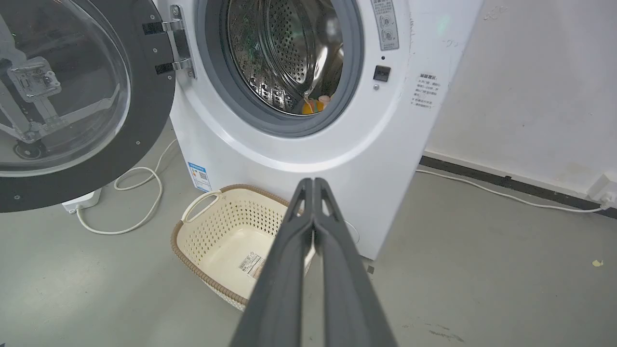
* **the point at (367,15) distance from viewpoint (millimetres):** 332
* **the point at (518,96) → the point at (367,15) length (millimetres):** 708
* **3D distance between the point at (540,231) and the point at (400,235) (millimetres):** 476
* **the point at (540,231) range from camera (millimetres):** 740
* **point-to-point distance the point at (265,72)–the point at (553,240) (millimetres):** 1080
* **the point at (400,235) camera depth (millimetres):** 722
